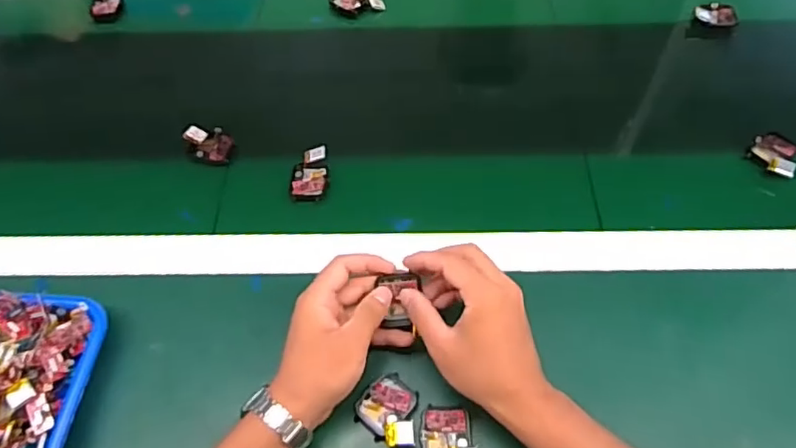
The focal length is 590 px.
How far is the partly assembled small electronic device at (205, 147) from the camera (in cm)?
62.4
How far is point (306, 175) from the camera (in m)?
0.592
